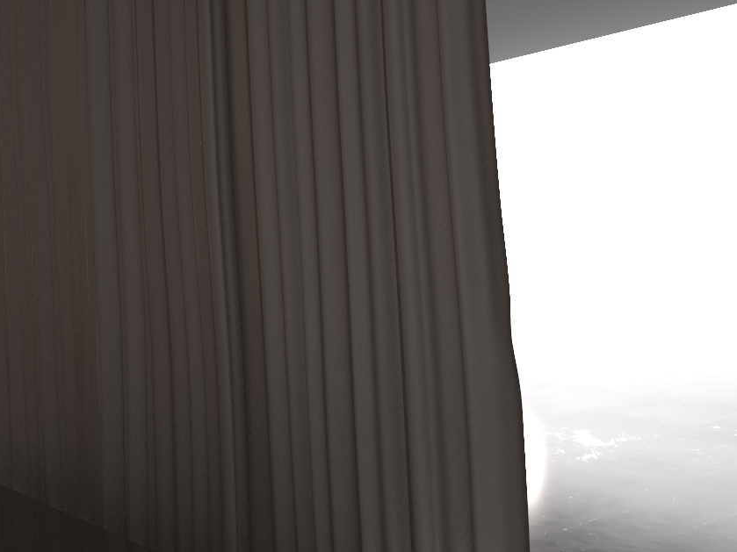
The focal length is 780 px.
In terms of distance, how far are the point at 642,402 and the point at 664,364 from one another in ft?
4.20

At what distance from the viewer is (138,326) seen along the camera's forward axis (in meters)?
1.78

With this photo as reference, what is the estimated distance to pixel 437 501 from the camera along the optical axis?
119cm

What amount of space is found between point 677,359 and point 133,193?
4.52 m

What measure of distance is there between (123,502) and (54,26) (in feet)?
3.97

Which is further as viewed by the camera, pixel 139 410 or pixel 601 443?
pixel 601 443

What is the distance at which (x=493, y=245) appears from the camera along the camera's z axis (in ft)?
3.56

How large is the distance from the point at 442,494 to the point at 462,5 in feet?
2.36

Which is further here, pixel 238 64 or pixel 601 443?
pixel 601 443

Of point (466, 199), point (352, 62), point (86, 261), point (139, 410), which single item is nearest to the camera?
point (466, 199)

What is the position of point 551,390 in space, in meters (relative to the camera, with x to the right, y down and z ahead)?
(1.04, 0.65, 4.47)

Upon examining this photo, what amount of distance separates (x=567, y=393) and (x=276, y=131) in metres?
3.34

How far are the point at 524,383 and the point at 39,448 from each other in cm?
319

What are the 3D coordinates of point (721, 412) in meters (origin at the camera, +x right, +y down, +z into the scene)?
(1.65, 0.64, 3.70)

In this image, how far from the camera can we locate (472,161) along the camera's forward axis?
1097 millimetres

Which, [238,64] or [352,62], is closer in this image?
[352,62]

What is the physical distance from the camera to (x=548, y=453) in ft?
10.3

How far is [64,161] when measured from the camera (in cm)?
198

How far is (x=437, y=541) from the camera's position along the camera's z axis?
120cm

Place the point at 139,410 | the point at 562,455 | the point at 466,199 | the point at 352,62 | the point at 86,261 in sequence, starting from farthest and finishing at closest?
the point at 562,455, the point at 86,261, the point at 139,410, the point at 352,62, the point at 466,199

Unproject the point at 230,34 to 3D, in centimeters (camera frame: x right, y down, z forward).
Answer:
(-27, -47, 149)

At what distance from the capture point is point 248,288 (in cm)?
149

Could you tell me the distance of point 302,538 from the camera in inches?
55.7
